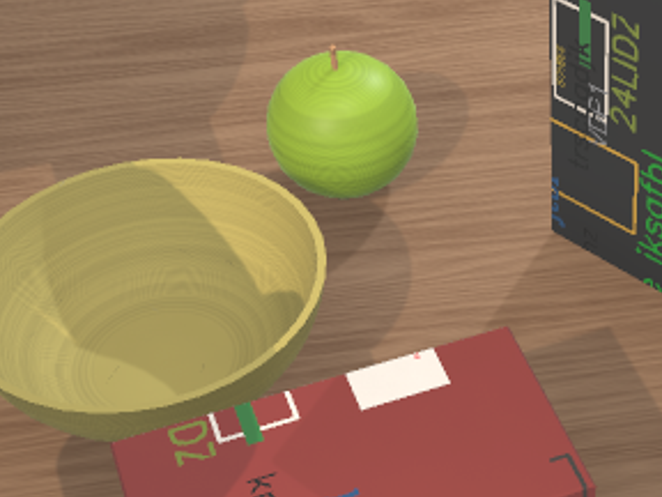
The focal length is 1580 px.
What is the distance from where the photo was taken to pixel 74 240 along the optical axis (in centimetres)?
61.3

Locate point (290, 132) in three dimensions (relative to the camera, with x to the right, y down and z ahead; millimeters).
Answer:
(-15, -45, 626)

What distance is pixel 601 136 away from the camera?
57.4 centimetres

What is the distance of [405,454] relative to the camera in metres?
0.469

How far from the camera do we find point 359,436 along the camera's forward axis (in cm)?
47.6

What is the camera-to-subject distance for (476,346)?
49.8 cm

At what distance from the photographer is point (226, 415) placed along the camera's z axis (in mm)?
488

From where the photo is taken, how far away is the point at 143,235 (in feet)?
2.031

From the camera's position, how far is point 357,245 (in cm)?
63.5

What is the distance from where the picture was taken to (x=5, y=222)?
1.945 ft
